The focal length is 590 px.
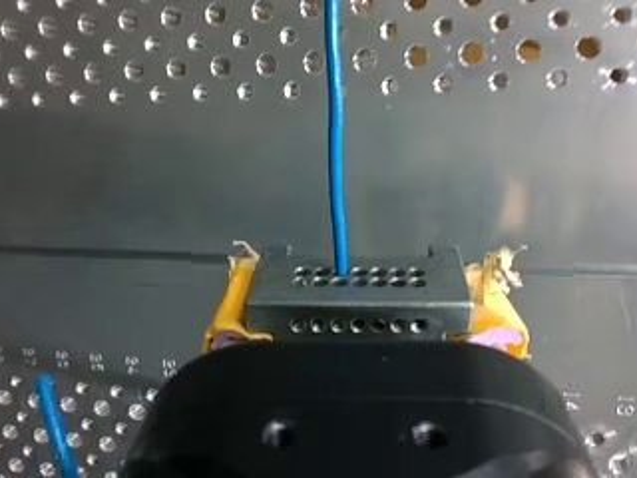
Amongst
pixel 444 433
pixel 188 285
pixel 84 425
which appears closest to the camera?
pixel 444 433

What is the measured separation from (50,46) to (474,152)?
0.189m

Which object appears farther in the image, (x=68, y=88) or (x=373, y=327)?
(x=68, y=88)

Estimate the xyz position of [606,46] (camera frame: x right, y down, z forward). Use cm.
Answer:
(10.1, -6.7, 20.4)

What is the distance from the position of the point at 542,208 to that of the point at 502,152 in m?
0.026

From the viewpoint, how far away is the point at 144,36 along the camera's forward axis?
0.256m

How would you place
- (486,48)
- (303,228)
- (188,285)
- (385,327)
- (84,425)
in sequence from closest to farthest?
(385,327) → (486,48) → (303,228) → (188,285) → (84,425)

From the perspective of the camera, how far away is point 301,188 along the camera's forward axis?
0.251m

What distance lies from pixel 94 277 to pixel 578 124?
22.4 centimetres

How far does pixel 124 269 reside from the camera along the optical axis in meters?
0.286

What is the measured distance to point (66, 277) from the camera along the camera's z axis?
0.297 meters

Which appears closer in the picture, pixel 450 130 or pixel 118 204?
pixel 450 130

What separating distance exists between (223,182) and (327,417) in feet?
0.645

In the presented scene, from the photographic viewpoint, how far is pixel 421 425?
73 millimetres

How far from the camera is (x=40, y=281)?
302 mm

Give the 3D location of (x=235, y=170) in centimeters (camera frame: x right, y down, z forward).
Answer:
(-3.5, -2.9, 25.8)

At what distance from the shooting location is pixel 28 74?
0.909ft

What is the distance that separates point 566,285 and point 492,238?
34 millimetres

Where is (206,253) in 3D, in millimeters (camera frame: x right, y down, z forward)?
(-50, 7, 272)

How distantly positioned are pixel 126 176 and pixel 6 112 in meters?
0.065

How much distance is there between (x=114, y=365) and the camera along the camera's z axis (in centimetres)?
30.0

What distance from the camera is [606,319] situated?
8.81 inches

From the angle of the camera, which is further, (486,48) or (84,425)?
(84,425)
